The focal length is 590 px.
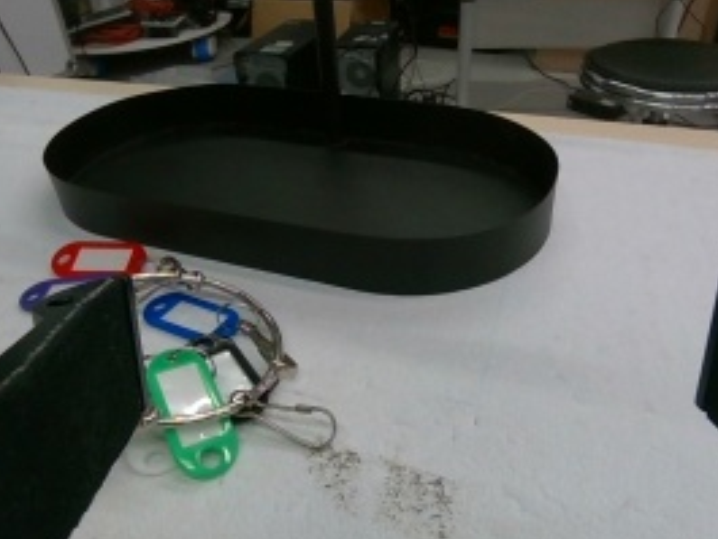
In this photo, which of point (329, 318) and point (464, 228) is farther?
point (464, 228)

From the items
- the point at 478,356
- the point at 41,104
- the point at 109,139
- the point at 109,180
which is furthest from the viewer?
the point at 41,104

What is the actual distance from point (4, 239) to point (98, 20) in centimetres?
255.2

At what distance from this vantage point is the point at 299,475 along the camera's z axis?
0.19m

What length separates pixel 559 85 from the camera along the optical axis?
237.6 centimetres

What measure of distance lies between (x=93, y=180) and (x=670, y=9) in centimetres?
179.0

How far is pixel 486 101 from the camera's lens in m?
2.28

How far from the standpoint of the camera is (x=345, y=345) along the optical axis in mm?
241

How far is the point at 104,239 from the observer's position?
1.030 feet

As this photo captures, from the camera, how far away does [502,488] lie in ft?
0.60

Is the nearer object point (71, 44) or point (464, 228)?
point (464, 228)

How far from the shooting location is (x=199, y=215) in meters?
0.28

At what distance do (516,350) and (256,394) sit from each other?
0.10 metres

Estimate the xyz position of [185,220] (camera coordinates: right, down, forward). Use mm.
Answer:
(-84, -24, 285)

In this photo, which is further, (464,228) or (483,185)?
(483,185)

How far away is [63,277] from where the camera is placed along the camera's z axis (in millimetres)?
282

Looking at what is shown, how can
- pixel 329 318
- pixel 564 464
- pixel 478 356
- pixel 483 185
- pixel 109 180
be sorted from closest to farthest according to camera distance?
1. pixel 564 464
2. pixel 478 356
3. pixel 329 318
4. pixel 483 185
5. pixel 109 180

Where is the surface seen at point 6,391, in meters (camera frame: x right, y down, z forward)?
(-0.037, 0.013, 0.061)

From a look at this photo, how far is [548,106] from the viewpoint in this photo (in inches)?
86.37

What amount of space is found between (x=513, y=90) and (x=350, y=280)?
90.12 inches

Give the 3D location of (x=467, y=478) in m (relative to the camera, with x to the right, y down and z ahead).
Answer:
(0.035, 0.067, 0.189)

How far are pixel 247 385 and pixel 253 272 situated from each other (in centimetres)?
7.8

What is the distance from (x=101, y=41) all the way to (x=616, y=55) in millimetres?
2125
